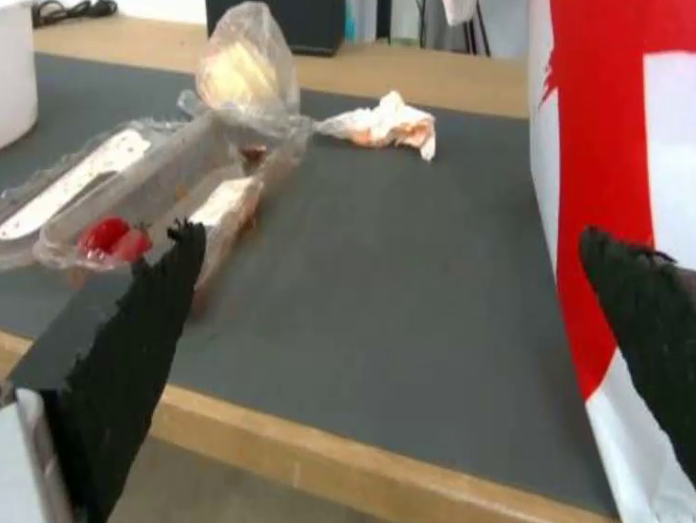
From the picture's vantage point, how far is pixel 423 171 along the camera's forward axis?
40.1 centimetres

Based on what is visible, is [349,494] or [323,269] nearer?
[349,494]

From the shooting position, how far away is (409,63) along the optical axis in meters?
0.69

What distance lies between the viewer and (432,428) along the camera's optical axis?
21.2 centimetres

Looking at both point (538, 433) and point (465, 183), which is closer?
point (538, 433)

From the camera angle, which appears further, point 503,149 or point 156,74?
point 156,74

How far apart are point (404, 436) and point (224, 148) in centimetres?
27.2

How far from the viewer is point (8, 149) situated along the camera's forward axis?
1.337 feet

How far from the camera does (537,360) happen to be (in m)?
0.24

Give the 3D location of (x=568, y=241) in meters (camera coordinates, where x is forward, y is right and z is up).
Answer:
(0.195, 0.095, 0.006)

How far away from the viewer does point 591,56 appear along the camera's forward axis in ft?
0.54

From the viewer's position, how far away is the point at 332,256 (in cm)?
30.7

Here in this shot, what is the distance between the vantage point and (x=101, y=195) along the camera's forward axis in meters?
0.29

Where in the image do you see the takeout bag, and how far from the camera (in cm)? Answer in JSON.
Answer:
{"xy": [678, 115], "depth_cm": 13.4}

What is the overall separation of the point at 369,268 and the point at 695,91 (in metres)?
0.19

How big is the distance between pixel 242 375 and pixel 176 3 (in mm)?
832

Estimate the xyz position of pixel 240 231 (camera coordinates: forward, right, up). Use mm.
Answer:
(323, -75, 16)

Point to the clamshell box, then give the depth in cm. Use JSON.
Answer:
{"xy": [121, 200], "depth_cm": 29.7}

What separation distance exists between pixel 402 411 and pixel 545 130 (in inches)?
4.69
